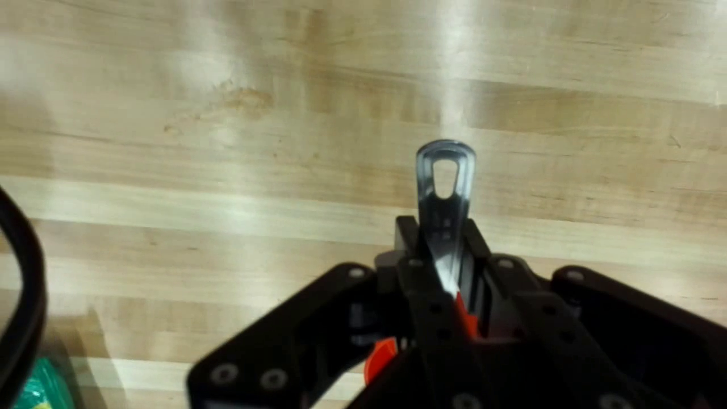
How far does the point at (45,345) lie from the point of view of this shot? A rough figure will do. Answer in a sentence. Judging by eye, the point at (45,345) is 29 centimeters from the camera.
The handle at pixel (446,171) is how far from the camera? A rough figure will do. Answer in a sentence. Seen from the camera, the handle at pixel (446,171) lies at a depth of 26 centimeters.
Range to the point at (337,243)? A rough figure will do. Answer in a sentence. The picture puts the point at (337,243) at a depth of 27 centimeters.
